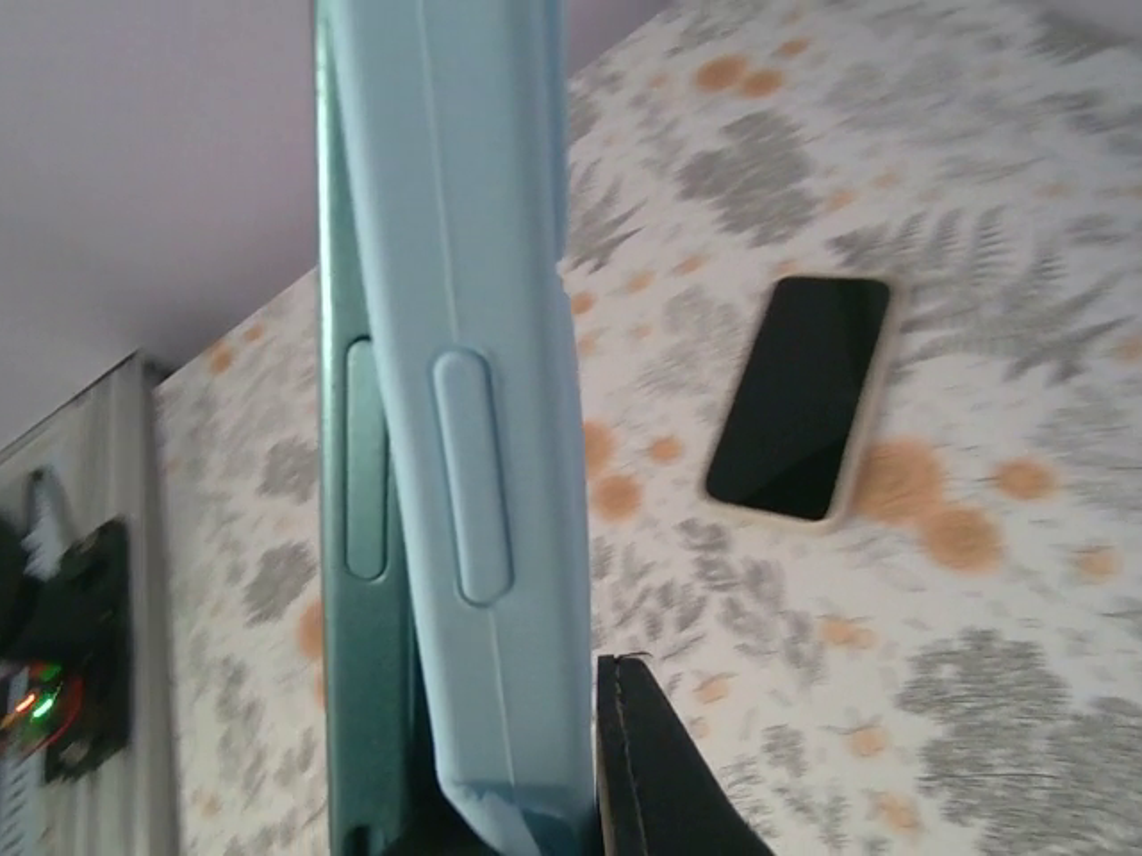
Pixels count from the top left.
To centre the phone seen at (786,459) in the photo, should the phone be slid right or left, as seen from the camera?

left

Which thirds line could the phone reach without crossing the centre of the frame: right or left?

right

